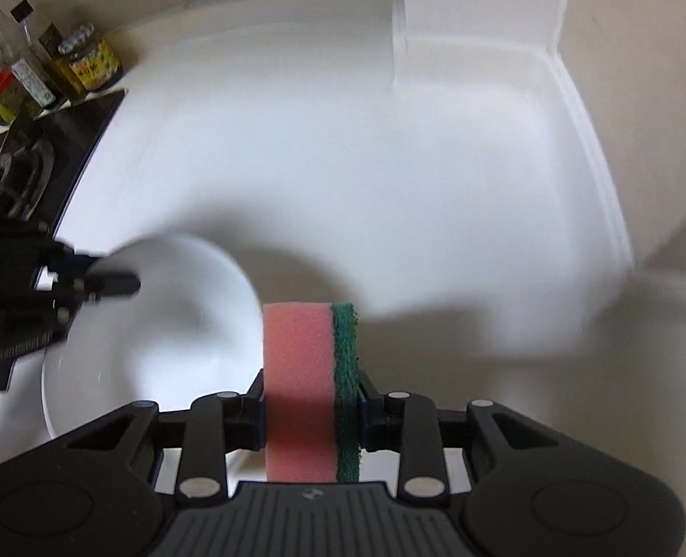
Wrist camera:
Please estimate how far the surface at (533, 167) lies from the surface at (467, 292). Give it in centimeters.
13.1

What's the distance from my viewpoint to the surface at (319, 428), in centimeters?
10.8

Now determine: the surface at (35, 75) or the surface at (467, 292), which is farther from the camera?
surface at (35, 75)

